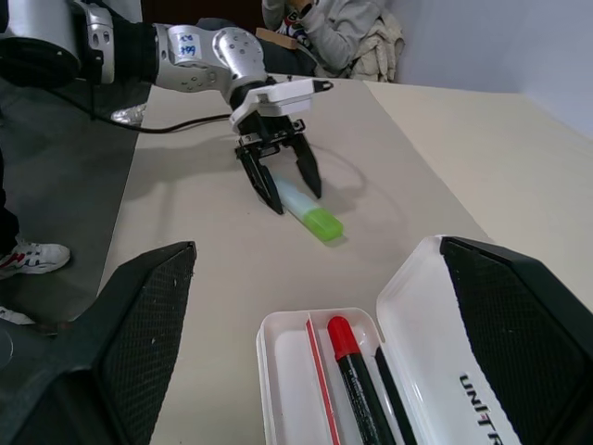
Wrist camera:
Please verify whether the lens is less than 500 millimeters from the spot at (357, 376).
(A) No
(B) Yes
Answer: B
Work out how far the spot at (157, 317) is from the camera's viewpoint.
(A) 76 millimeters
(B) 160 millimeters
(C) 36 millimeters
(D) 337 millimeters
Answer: A
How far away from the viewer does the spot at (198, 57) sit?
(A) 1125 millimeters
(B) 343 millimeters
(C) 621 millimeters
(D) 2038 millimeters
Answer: B
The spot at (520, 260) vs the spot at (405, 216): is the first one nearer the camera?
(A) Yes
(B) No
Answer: A
